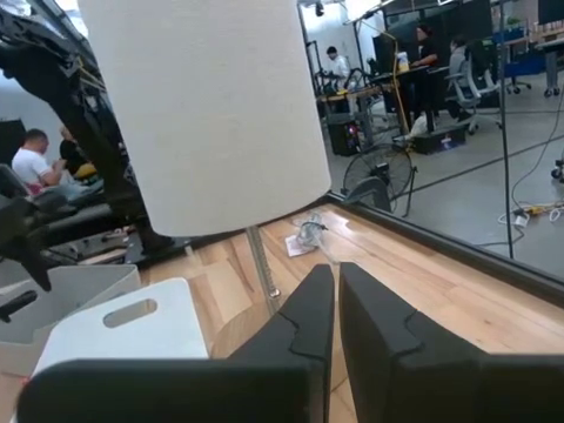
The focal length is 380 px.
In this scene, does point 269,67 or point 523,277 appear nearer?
point 269,67

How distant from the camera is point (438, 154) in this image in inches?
175.59

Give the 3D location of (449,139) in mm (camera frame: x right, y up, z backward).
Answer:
(2125, 916, -4717)

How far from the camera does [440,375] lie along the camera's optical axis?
0.05 meters

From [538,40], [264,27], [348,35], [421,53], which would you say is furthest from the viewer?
[348,35]

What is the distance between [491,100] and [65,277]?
5627 mm

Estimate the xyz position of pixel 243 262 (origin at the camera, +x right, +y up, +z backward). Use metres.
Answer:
(-0.064, -0.086, -0.647)

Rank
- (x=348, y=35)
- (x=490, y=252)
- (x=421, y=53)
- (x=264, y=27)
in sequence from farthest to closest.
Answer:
(x=348, y=35) > (x=421, y=53) > (x=490, y=252) > (x=264, y=27)

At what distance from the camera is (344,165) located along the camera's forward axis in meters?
4.88

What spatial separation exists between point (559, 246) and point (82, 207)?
7.680 ft

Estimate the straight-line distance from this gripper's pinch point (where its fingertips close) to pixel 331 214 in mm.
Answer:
652

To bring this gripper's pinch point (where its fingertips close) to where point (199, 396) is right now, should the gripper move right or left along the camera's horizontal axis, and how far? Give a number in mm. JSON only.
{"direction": "left", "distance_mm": 23}

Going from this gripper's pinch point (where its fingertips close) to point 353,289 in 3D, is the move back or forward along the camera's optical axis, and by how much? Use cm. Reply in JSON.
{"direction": "back", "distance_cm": 2.3}

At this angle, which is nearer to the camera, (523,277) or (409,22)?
(523,277)

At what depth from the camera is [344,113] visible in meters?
5.79

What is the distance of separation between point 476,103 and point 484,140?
2.121ft

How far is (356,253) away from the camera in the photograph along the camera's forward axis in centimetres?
57.1

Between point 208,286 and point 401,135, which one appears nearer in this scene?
point 208,286

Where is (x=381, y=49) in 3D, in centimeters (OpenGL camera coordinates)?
(126.0, 204.3, -475.2)

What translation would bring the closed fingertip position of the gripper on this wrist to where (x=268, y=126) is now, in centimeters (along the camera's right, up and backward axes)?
(-2.4, 7.6, -14.6)

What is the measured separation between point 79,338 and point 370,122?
17.807 ft

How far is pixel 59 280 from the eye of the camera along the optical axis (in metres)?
0.55

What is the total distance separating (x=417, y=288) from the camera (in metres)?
0.44

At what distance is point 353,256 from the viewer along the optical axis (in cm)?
56.1

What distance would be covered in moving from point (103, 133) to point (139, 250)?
243 millimetres

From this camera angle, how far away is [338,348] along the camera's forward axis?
357mm

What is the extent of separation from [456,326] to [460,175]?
11.905ft
